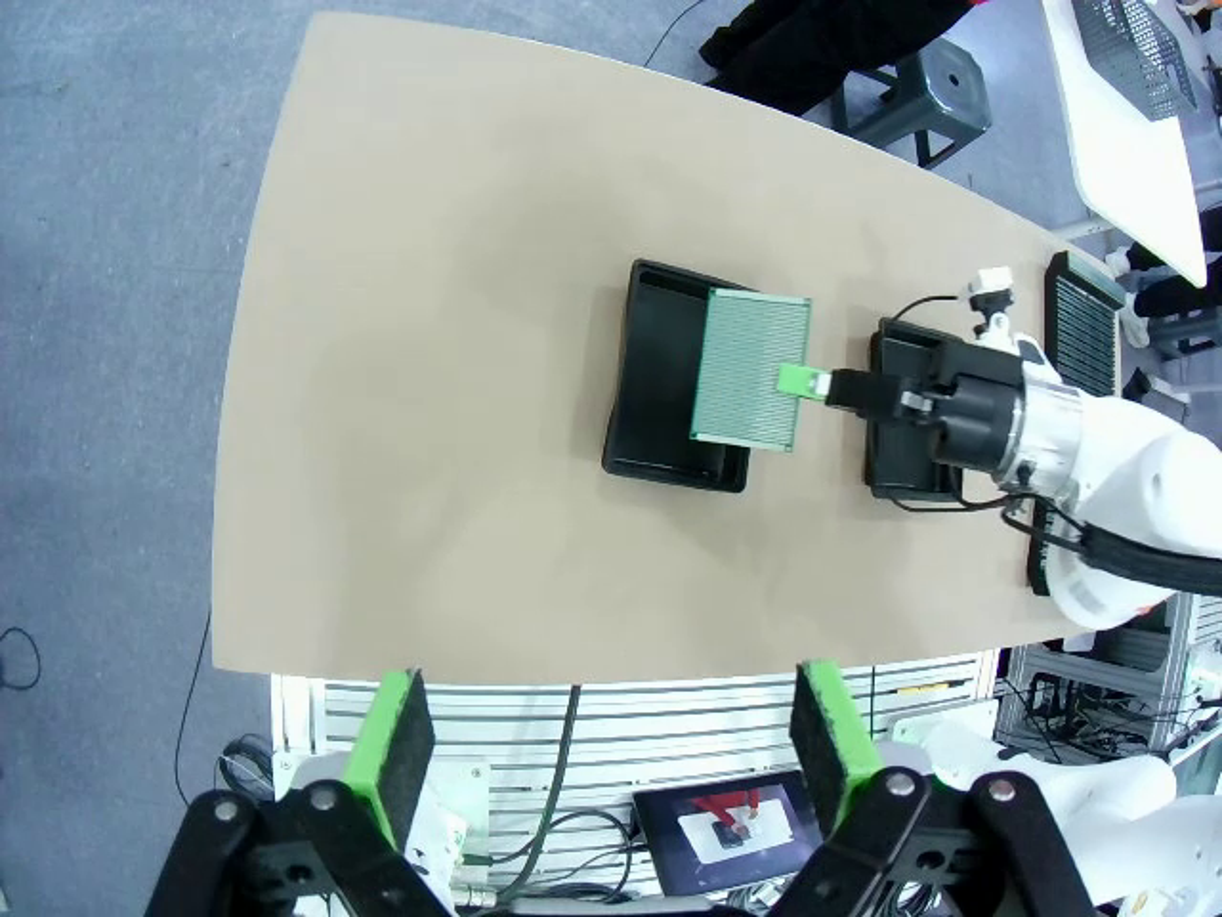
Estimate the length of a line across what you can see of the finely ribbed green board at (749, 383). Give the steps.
True size ~ 11.9 cm
Opposite edges: (741, 446), (762, 295)
Size in pixels = sqrt((762 - 741)**2 + (446 - 295)**2) = 152 px
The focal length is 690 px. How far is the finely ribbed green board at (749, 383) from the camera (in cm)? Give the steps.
Depth = focal length * true size / size in pixels = 690 * 11.9 / 152 = 54.0 cm
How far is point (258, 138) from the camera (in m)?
1.242
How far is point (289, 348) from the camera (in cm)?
51.0
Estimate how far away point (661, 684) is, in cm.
77.8
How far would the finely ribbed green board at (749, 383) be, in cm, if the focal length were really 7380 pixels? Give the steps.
Depth = focal length * true size / size in pixels = 7380 * 11.9 / 152 = 577.8 cm
